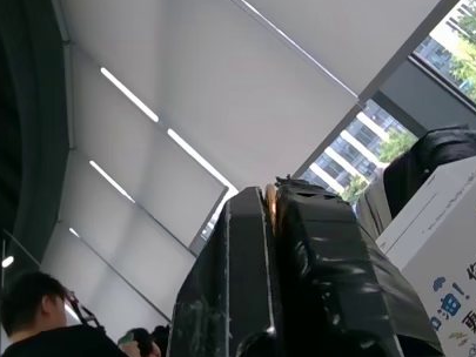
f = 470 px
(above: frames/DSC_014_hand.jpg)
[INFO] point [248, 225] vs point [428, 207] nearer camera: Point [248, 225]
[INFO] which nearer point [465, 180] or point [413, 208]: Point [465, 180]
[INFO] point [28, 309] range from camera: 1159 mm
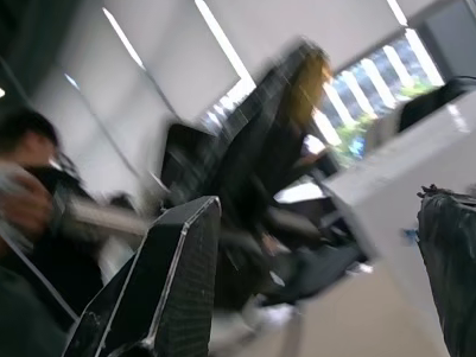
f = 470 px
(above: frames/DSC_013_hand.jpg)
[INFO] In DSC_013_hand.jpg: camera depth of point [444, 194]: 91 mm
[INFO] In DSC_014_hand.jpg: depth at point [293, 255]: 73 mm
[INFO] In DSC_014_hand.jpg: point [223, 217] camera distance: 83 mm
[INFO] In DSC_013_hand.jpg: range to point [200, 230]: 88 mm
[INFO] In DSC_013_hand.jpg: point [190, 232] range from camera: 81 mm
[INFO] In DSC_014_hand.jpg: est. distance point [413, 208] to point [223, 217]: 382 mm
